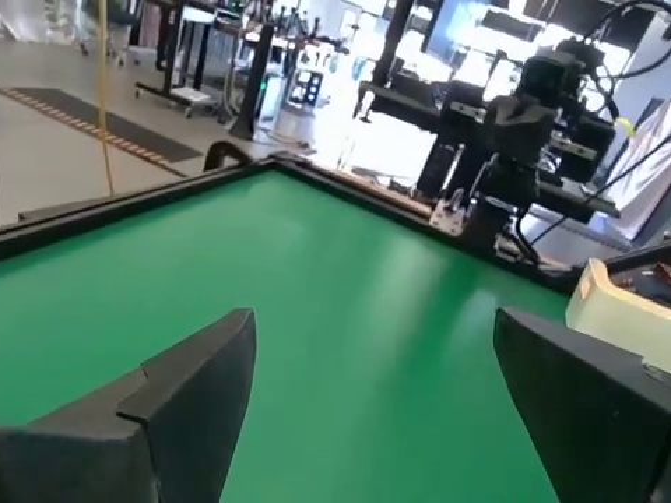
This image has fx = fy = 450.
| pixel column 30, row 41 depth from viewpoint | 4.67 metres |
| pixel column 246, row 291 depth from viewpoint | 0.42 metres |
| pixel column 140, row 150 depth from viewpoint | 3.01 metres |
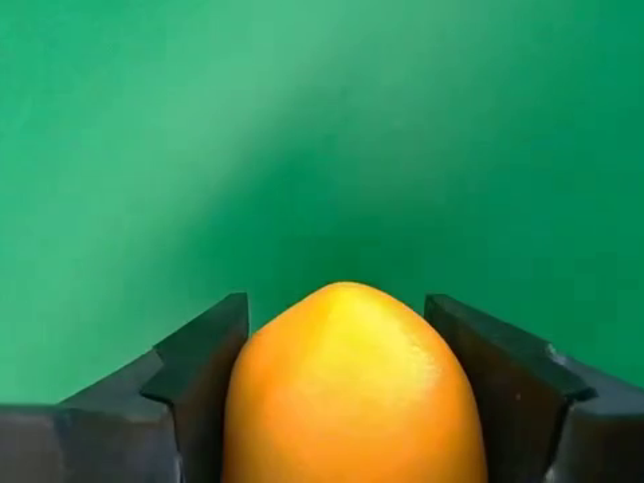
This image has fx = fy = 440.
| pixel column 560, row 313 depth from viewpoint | 0.16 metres |
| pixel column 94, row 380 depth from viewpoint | 0.15 metres |
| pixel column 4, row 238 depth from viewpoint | 0.14 metres |
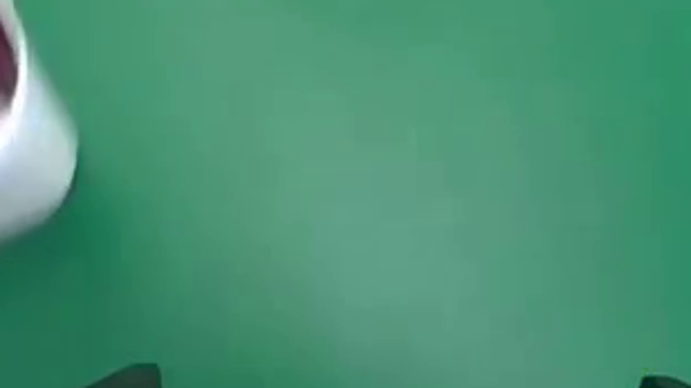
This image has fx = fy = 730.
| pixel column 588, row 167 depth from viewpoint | 0.27 metres |
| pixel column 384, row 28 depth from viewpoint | 0.28 metres |
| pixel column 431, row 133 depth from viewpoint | 0.27 metres |
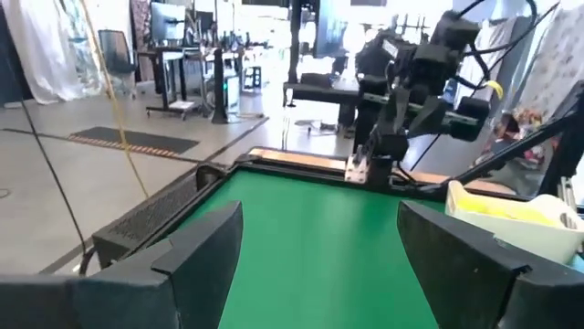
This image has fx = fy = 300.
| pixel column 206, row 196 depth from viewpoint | 0.64 metres |
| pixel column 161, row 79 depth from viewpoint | 4.07 metres |
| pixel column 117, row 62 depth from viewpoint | 5.04 metres |
